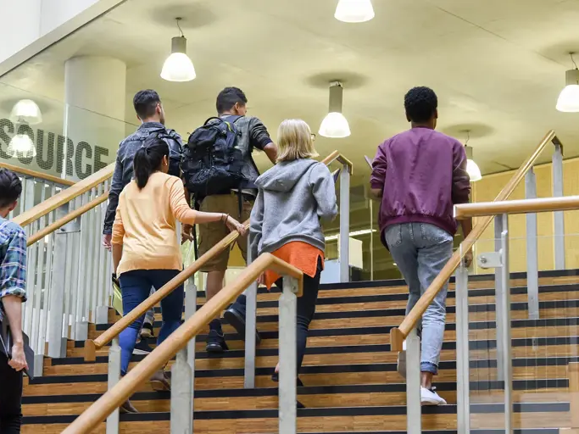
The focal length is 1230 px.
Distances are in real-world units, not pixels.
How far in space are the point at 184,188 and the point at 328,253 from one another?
20.9 ft

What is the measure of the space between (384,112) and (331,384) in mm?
9095

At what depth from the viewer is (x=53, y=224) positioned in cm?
746

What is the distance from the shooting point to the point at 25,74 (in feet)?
43.5

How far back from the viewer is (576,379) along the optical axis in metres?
4.50

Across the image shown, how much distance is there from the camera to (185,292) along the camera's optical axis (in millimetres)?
6607

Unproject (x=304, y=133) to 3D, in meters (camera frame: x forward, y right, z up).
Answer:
(6.13, 0.08, 0.42)

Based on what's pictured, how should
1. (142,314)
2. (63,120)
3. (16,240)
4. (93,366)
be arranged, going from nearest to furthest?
(16,240) < (142,314) < (93,366) < (63,120)

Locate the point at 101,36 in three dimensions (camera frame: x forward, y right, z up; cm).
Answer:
(1208, -187, 180)

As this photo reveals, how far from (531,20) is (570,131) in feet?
14.5

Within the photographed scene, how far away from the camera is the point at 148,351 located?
6821mm

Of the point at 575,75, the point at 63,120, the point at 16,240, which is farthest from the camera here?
the point at 575,75

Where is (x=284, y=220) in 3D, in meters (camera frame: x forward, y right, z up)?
(5.94, -0.03, -0.02)

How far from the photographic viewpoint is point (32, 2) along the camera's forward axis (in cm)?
1212

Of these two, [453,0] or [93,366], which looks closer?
[93,366]

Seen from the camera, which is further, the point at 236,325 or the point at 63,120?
the point at 63,120

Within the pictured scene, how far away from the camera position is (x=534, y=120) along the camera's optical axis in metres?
15.4

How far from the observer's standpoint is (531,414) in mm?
4538

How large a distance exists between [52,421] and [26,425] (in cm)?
14

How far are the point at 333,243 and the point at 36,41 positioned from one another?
3.57 m

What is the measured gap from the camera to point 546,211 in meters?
4.77

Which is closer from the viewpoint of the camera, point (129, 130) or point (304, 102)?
point (129, 130)

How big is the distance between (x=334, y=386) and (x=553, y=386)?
5.24 feet
